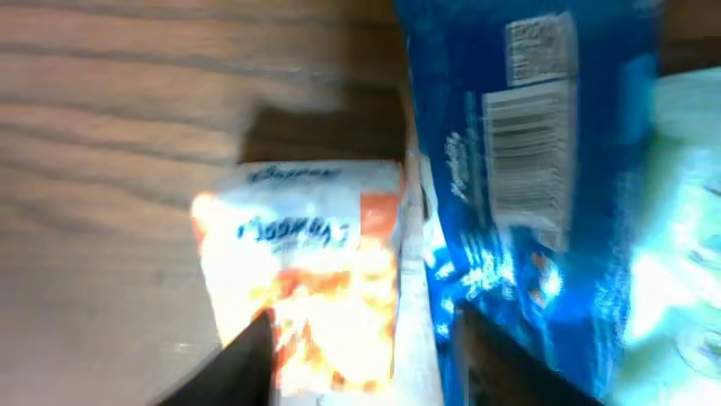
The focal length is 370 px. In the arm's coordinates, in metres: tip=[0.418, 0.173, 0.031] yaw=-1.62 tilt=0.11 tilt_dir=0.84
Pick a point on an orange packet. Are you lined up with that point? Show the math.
Orange packet: at (316, 259)
Spot straight below the gripper: (357, 326)
Offset right in the image ≈ -0.011 m
Offset up in the image ≈ 0.020 m
Image right, in the arm's axes = (cos(yaw), sin(yaw)) = (cos(-1.62), sin(-1.62)) = (-0.049, -0.999)
Image up, in the arm's axes = (-sin(yaw), cos(yaw)) = (0.999, -0.049)
Move = offset right · image right + offset up · image up = -0.011 · (-0.049, -0.999) + 0.020 · (0.999, -0.049) = (0.021, 0.010) m
Target = tip + move = (0.418, 0.173) + (0.021, 0.010) = (0.439, 0.183) m
Length of the move = √(0.021² + 0.010²) = 0.023 m
Lined up (within 0.02 m)? 0.023 ≥ 0.02, so no
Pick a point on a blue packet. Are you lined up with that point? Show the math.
Blue packet: at (452, 169)
Spot straight below the gripper: (357, 326)
Offset right in the image ≈ 0.023 m
Offset up in the image ≈ 0.039 m
Image right, in the arm's axes = (cos(yaw), sin(yaw)) = (cos(-1.62), sin(-1.62)) = (-0.049, -0.999)
Image up, in the arm's axes = (-sin(yaw), cos(yaw)) = (0.999, -0.049)
Move = offset right · image right + offset up · image up = 0.023 · (-0.049, -0.999) + 0.039 · (0.999, -0.049) = (0.038, -0.025) m
Target = tip + move = (0.418, 0.173) + (0.038, -0.025) = (0.456, 0.148) m
Length of the move = √(0.038² + (-0.025)²) = 0.045 m
Lined up (within 0.02 m)? 0.045 ≥ 0.02, so no
